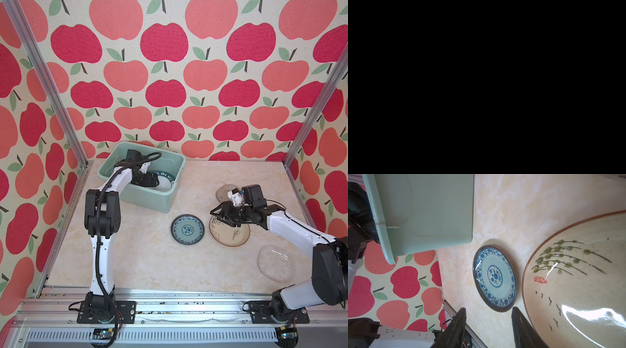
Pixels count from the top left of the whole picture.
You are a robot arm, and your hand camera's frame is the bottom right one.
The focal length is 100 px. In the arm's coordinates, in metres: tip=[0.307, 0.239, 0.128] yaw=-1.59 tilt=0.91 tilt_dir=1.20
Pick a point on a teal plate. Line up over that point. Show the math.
Teal plate: pixel (496, 278)
Going straight down, the gripper lands at: (531, 284)
Gap right in the image ~ -0.097 m
Gap up in the image ~ -0.026 m, ignoring height (the point only appears above the landing spot because of the viewpoint)
Image right, in the arm's axes = (cos(yaw), sin(yaw)) = (cos(-1.59), sin(-1.59)) = (-0.019, -1.000)
Image up, in the arm's axes = (-sin(yaw), cos(yaw)) = (1.000, -0.019)
Move = gap right * image right + gap up * image up = -0.097 * (-0.019, -1.000) + (-0.026) * (1.000, -0.019) = (-0.024, 0.097) m
New position = tip + move = (0.307, 0.239) + (-0.024, 0.097) = (0.283, 0.336) m
Length of the move = sqrt((-0.024)**2 + 0.097**2) = 0.100 m
Lined up already (within 0.02 m)? 0.100 >= 0.02, so no
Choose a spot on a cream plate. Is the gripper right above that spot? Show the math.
Cream plate: pixel (573, 286)
Going straight down, the gripper lands at: (531, 284)
Gap right in the image ~ 0.046 m
Gap up in the image ~ 0.006 m, ignoring height (the point only appears below the landing spot because of the viewpoint)
Image right, in the arm's axes = (cos(yaw), sin(yaw)) = (cos(-1.59), sin(-1.59)) = (-0.019, -1.000)
Image up, in the arm's axes = (-sin(yaw), cos(yaw)) = (1.000, -0.019)
Move = gap right * image right + gap up * image up = 0.046 * (-0.019, -1.000) + 0.006 * (1.000, -0.019) = (0.005, -0.046) m
New position = tip + move = (0.307, 0.239) + (0.005, -0.046) = (0.312, 0.193) m
Length of the move = sqrt(0.005**2 + (-0.046)**2) = 0.046 m
Lined up (within 0.02 m)? 0.046 >= 0.02, so no
